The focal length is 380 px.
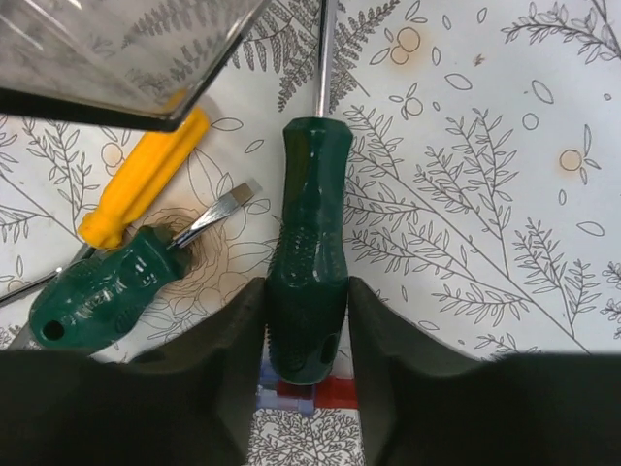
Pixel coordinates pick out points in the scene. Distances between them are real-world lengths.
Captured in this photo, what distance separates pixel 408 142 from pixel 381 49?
0.118 feet

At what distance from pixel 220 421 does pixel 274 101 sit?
116mm

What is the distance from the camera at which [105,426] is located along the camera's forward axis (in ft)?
0.129

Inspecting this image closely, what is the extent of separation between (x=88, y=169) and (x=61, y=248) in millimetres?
37

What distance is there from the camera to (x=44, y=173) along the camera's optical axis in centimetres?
15.7

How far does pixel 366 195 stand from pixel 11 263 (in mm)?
157

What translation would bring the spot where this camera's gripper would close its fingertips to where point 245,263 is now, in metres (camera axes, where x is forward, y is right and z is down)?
(0.012, -0.026, -0.008)

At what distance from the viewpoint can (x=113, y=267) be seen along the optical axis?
0.447 feet

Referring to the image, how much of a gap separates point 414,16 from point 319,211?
8.1 cm

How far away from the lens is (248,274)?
162 millimetres

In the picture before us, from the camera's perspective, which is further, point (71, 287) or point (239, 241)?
point (239, 241)

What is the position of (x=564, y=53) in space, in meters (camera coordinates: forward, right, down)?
(0.140, 0.094, -0.068)

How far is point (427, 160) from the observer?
0.150 metres

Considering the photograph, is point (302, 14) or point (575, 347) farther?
point (575, 347)

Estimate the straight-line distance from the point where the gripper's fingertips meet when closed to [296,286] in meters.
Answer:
0.019

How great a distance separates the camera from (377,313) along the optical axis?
0.339ft

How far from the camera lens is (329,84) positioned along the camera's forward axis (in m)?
0.146

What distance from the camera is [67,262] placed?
0.165 meters

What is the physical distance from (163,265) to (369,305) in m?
0.076

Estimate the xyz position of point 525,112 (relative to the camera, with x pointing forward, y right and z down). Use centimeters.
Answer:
(14.4, 8.2, -4.8)

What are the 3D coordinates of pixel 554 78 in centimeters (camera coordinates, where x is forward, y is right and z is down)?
(14.2, 9.2, -6.0)

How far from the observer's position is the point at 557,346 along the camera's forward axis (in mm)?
163

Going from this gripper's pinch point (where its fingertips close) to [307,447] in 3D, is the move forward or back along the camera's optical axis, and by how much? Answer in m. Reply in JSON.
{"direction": "forward", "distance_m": 0.028}

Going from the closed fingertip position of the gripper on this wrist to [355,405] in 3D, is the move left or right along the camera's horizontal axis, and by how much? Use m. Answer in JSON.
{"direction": "right", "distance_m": 0.020}

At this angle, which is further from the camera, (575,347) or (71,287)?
(575,347)
